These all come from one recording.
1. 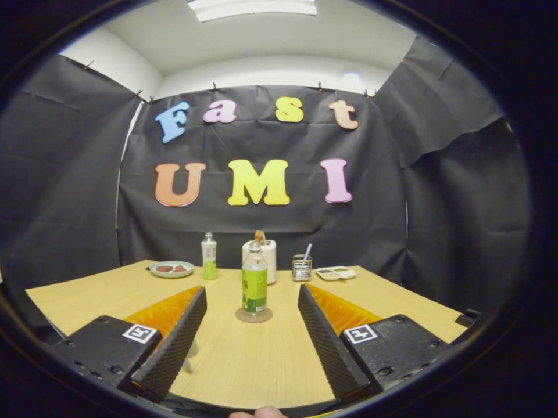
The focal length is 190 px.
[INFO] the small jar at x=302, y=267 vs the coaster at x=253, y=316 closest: The coaster
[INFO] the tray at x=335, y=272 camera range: 71.8 centimetres
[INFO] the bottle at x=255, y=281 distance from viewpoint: 39.0 centimetres
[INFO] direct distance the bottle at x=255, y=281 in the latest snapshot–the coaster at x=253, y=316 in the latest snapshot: 11.3 centimetres
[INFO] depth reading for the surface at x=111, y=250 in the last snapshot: 77.0 centimetres
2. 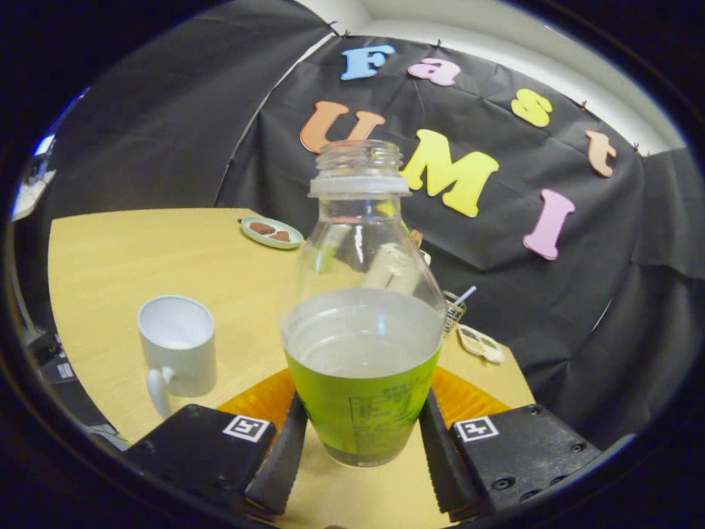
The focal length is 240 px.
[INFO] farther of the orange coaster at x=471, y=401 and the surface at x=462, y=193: The surface at x=462, y=193
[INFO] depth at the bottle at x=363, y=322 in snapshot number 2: 7.5 centimetres
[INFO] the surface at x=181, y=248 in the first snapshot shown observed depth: 88.9 centimetres
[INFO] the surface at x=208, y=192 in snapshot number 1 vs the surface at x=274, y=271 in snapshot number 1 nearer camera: The surface at x=274, y=271 in snapshot number 1
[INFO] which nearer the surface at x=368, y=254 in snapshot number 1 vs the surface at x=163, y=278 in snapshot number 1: The surface at x=163, y=278 in snapshot number 1
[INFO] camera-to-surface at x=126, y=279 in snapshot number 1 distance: 47.7 centimetres
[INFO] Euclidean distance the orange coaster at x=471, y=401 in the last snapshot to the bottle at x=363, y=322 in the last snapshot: 7.2 centimetres
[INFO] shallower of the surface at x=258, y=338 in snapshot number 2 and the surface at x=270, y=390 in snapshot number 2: The surface at x=270, y=390 in snapshot number 2
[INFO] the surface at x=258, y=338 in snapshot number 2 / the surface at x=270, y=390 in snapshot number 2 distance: 24.1 centimetres
